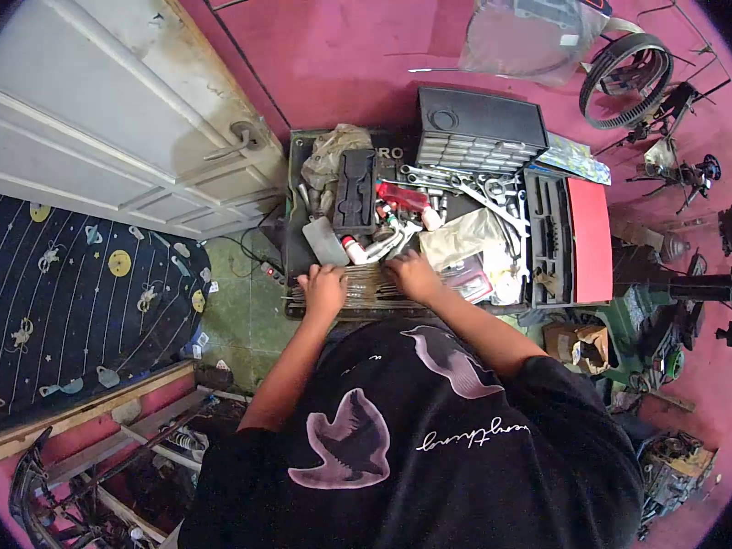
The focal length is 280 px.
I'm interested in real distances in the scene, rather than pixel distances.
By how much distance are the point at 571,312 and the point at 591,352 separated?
31.5 cm

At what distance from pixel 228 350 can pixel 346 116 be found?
141.9 cm

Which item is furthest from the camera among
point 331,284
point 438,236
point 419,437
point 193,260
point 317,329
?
point 193,260

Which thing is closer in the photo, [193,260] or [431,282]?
[431,282]

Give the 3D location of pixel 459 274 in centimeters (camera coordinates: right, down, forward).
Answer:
(24.1, 0.0, 69.7)

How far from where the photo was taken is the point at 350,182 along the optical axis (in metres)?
0.64

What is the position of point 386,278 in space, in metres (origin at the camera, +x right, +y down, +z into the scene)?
(0.049, 0.009, 0.690)

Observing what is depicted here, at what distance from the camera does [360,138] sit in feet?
2.15

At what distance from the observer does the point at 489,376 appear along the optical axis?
363 mm

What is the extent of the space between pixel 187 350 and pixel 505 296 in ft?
5.78

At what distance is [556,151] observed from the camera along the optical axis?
0.61 m

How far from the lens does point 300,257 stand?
0.68 m

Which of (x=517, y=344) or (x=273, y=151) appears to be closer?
(x=517, y=344)

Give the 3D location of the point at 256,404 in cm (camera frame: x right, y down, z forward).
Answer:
(-18.3, 21.9, 41.2)

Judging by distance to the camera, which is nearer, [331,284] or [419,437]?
[419,437]

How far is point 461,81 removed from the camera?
1.674 feet

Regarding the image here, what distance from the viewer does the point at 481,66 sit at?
342 mm

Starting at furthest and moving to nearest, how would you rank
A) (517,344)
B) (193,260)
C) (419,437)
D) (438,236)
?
1. (193,260)
2. (438,236)
3. (517,344)
4. (419,437)

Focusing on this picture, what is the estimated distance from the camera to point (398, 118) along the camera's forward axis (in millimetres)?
661

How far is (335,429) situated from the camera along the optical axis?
0.827 ft

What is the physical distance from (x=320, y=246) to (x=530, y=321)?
1307 millimetres

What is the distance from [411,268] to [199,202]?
0.91m

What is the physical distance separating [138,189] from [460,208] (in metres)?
0.99
